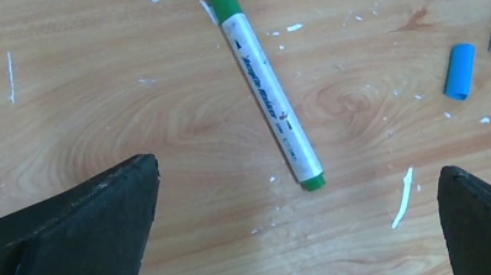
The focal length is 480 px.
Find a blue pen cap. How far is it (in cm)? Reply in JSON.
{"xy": [462, 54], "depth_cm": 27.3}
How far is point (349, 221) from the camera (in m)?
0.245
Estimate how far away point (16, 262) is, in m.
0.077
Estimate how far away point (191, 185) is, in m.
0.222
